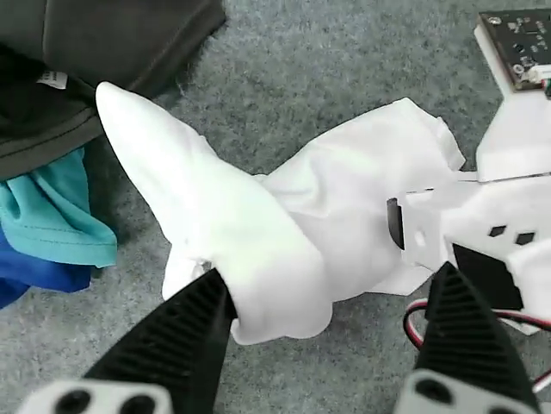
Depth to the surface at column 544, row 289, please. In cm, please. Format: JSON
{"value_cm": 11.9}
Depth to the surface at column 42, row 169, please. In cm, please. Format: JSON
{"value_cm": 22.3}
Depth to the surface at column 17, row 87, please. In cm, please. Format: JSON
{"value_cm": 21.7}
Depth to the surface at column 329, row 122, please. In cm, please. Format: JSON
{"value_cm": 28.4}
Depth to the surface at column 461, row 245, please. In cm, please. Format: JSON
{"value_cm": 14.5}
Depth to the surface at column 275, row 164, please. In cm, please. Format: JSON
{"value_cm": 28.3}
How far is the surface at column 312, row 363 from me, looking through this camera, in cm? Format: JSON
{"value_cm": 29.3}
